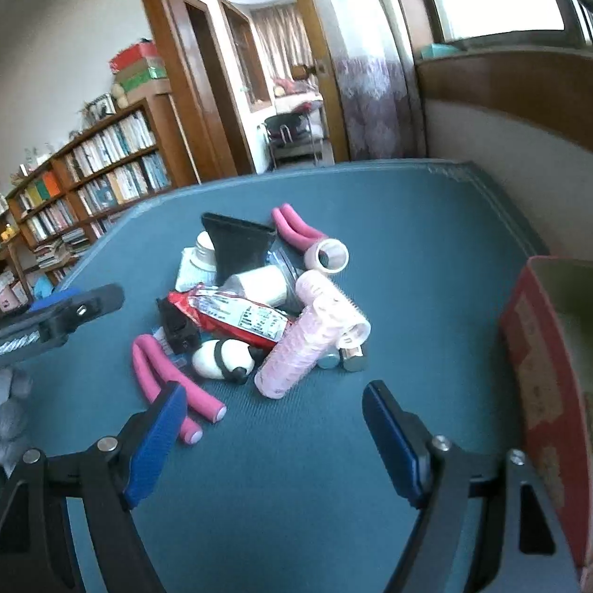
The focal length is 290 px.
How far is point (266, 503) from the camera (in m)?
0.142
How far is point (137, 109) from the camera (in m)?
1.066
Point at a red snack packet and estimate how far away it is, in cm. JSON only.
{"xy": [249, 321], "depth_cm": 20.9}
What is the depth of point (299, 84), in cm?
334.0
